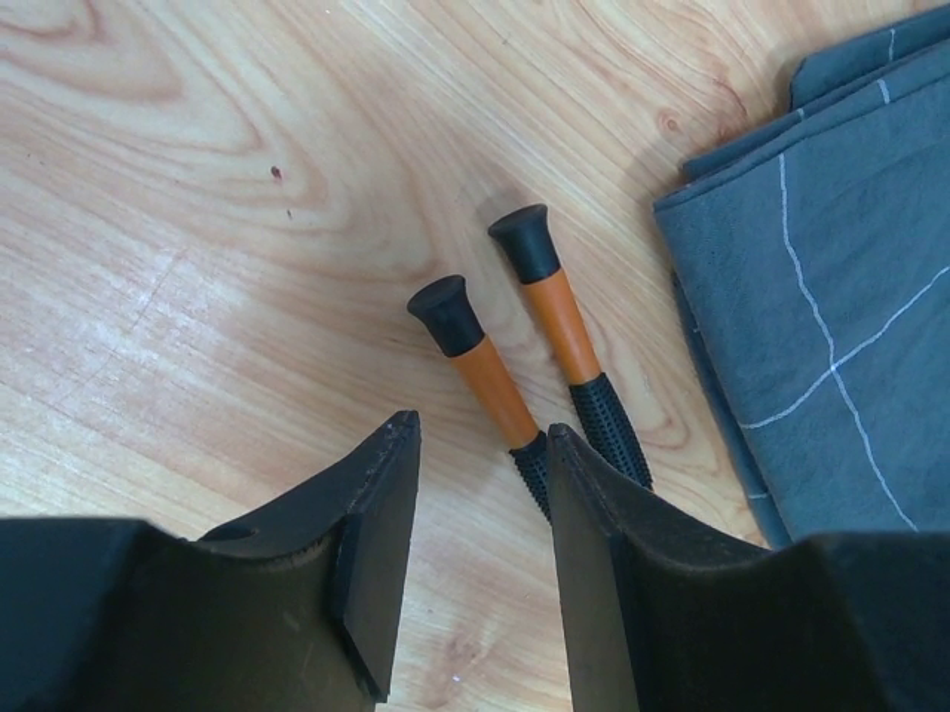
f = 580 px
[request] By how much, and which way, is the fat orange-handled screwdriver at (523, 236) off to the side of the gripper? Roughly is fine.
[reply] 0.01 m right
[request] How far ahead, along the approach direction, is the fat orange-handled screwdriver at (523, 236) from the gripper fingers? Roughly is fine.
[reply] roughly 0.03 m
